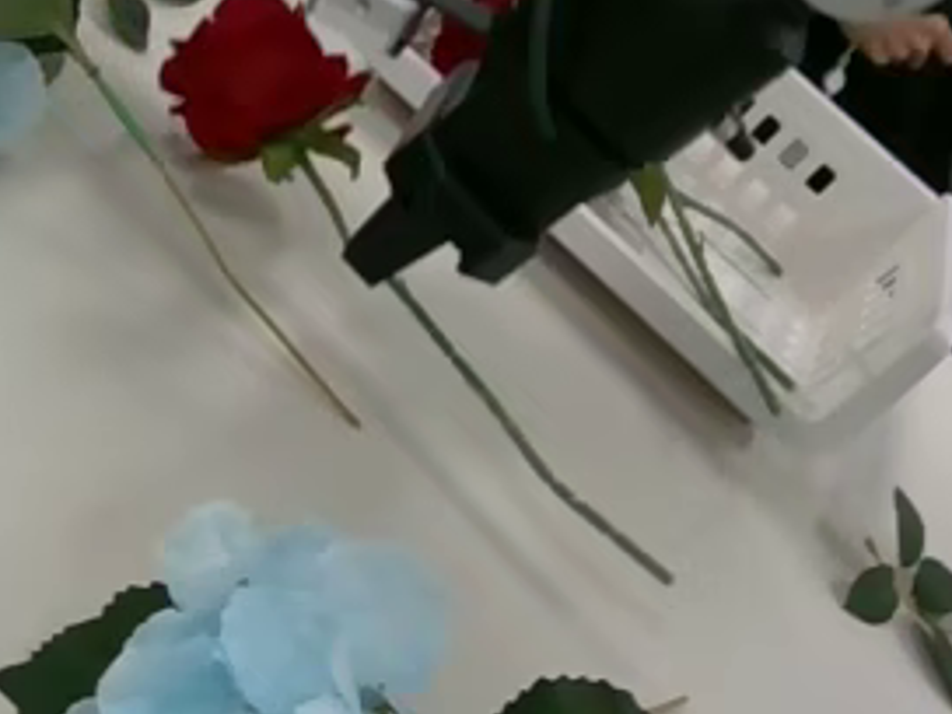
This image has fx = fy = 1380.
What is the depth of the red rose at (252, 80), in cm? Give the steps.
Physical size ≈ 5.9 cm
Endpoints: (197, 26), (299, 127)
Size in pixels = √((299 - 197)² + (127 - 26)²) = 144 px
Distance from the camera = focal length × physical size / size in pixels = 1380 × 5.9 / 144 = 56.5 cm
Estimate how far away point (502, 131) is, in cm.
50.6
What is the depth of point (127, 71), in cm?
65.8
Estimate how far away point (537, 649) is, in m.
0.530
